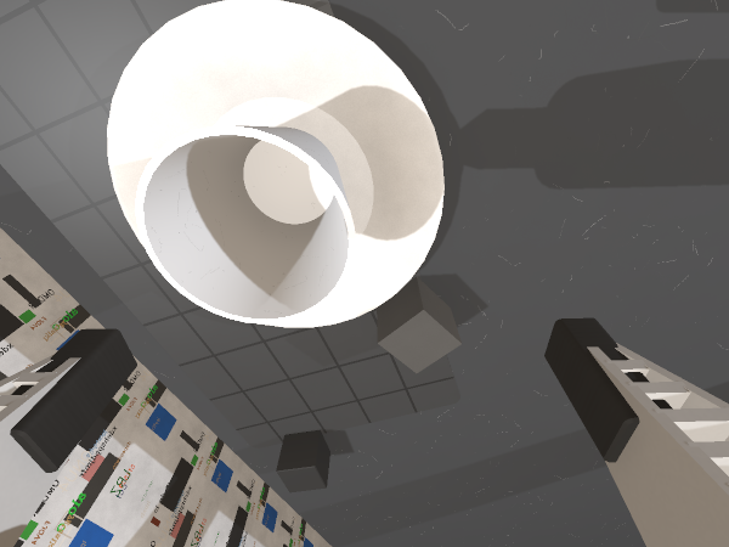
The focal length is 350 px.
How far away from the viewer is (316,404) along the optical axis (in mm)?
335

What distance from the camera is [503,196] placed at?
8.92 inches

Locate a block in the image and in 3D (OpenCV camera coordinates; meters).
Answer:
(417, 326), at (0.035, 0.035, 0.231)

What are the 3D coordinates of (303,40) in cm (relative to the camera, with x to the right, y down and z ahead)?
(-3.0, -11.5, 17.2)

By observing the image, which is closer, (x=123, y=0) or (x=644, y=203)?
(x=123, y=0)

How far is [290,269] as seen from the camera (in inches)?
7.65

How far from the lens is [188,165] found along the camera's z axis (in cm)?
15.3

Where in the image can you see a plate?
(306,94)

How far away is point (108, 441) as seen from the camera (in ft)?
1.874

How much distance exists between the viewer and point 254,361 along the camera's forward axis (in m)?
0.307

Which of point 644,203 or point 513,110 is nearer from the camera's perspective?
point 513,110

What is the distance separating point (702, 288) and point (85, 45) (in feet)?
1.427

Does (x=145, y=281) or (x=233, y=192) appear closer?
(x=233, y=192)

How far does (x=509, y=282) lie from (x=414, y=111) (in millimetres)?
147

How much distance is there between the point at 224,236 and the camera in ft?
0.628

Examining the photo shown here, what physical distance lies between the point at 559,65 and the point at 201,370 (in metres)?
0.345

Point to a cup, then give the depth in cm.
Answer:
(248, 221), 21.3 cm

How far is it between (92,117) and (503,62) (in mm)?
236

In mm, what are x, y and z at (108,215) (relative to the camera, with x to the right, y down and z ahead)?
(-172, -39, 239)

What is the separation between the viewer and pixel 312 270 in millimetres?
185
